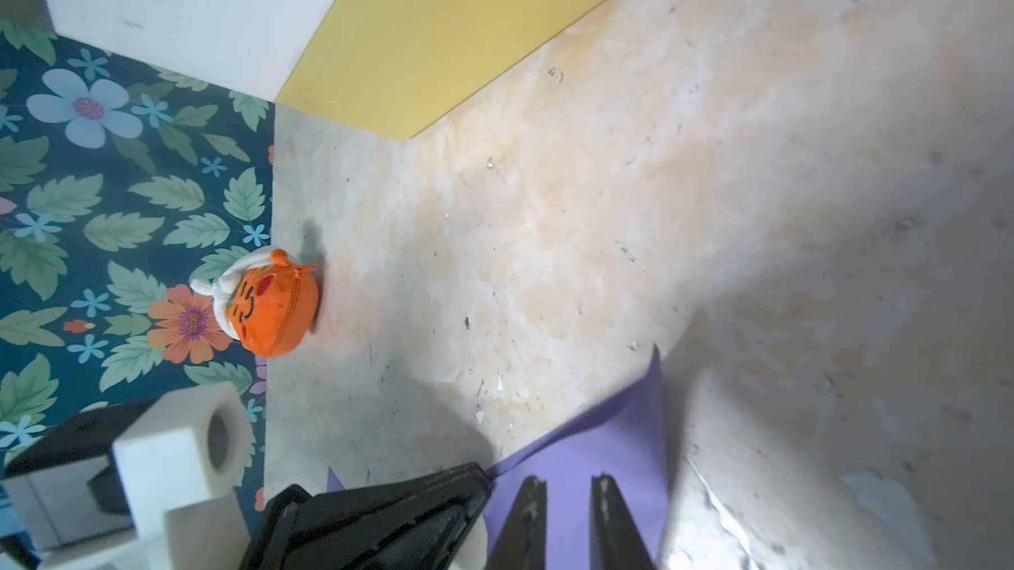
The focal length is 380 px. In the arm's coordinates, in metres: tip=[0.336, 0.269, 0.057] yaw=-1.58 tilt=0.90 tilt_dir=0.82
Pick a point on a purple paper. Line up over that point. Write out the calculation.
Purple paper: pixel (612, 442)
Where the gripper would land: (653, 449)
Gap right in the picture ≈ -0.017 m
Gap up in the picture ≈ -0.002 m
Picture right, in the arm's axes = (cos(yaw), sin(yaw)) = (cos(-1.58), sin(-1.58)) = (-0.009, -1.000)
Picture up, in the arm's axes = (-sin(yaw), cos(yaw)) = (1.000, -0.009)
Move = gap right × picture right + gap up × picture up = -0.017 × (-0.009, -1.000) + (-0.002) × (1.000, -0.009) = (-0.002, 0.017) m
Target = tip + move = (0.336, 0.269) + (-0.002, 0.017) = (0.334, 0.286) m
Distance to move = √((-0.002)² + 0.017²) = 0.017 m
Lined up before the move (within 0.02 m)? 0.017 < 0.02, so yes
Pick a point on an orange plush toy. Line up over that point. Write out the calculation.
Orange plush toy: pixel (264, 295)
Where the gripper would land: (653, 449)
Gap right in the picture ≈ -0.358 m
Gap up in the picture ≈ 0.060 m
Picture right, in the arm's axes = (cos(yaw), sin(yaw)) = (cos(-1.58), sin(-1.58)) = (-0.009, -1.000)
Picture up, in the arm's axes = (-sin(yaw), cos(yaw)) = (1.000, -0.009)
Move = gap right × picture right + gap up × picture up = -0.358 × (-0.009, -1.000) + 0.060 × (1.000, -0.009) = (0.063, 0.357) m
Target = tip + move = (0.336, 0.269) + (0.063, 0.357) = (0.399, 0.626) m
Distance to move = √(0.063² + 0.357²) = 0.363 m
Lined up before the move (within 0.02 m)? 0.363 ≥ 0.02, so no
